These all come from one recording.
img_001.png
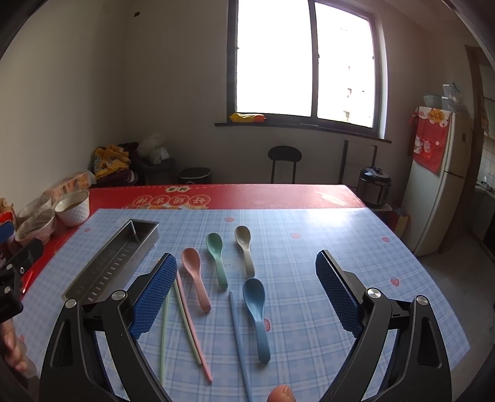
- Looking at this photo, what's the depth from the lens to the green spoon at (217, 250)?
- 39.2 cm
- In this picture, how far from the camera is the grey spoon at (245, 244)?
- 41.0 cm
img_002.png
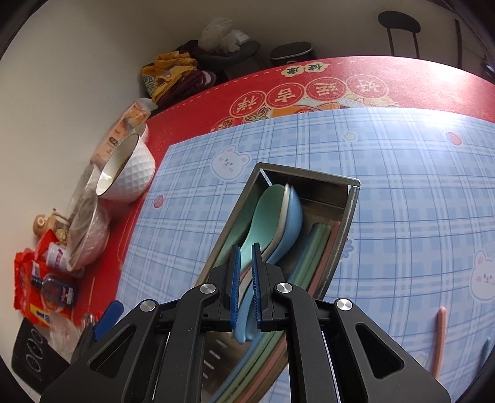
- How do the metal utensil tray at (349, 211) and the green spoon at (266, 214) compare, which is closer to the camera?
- the metal utensil tray
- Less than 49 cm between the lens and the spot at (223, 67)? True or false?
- false
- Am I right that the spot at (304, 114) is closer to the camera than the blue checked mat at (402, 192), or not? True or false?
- false
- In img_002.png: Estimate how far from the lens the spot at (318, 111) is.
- 23.1 cm
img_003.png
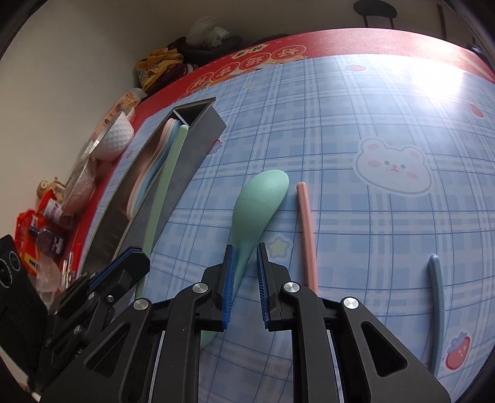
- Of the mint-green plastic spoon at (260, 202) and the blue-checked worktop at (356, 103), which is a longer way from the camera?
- the blue-checked worktop
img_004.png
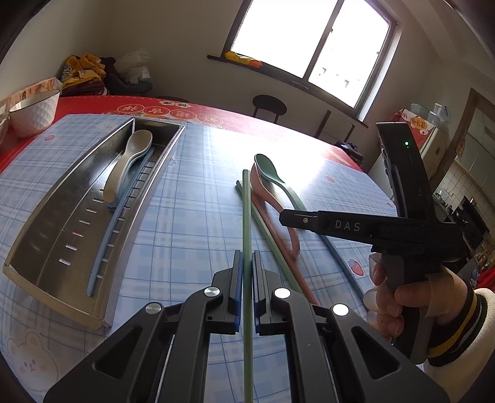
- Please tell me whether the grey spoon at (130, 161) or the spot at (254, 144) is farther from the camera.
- the spot at (254, 144)
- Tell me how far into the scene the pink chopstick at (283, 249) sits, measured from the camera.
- 19.8 cm
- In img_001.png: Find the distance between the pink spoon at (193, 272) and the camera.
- 33.1 cm
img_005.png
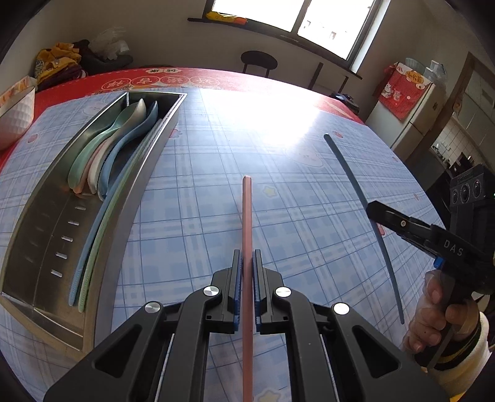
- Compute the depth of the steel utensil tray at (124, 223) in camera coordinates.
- 10.7 cm
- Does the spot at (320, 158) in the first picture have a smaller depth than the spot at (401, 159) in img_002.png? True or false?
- false
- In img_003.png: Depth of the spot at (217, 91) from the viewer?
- 29.7 cm
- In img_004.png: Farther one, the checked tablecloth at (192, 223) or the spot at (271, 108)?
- the spot at (271, 108)
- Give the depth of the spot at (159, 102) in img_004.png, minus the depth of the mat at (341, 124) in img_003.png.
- 31.4 cm
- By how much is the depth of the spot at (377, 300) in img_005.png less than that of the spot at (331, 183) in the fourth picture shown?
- 25.3 cm
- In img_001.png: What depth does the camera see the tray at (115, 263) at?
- 34.6 cm
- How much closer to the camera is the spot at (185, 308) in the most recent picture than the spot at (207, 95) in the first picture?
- 113.7 cm
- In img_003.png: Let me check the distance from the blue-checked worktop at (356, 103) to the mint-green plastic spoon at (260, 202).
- 14.6 cm
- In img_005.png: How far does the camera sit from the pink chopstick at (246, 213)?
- 15.1 cm
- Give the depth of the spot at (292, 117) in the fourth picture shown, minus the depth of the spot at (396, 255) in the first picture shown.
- 100.1 cm
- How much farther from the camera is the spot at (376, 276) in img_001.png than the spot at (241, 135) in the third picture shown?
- 11.4 cm
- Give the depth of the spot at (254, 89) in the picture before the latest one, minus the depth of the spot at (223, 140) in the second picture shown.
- 86.4 cm
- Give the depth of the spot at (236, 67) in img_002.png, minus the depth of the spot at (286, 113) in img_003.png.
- 60.5 cm
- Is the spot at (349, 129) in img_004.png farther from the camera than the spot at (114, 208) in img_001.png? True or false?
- true
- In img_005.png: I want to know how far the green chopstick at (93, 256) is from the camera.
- 7.6 cm
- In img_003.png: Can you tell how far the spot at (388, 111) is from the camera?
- 12.7 cm
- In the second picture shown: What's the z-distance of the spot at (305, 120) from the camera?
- 23.4 cm
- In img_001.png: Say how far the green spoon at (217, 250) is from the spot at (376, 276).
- 35.2 cm
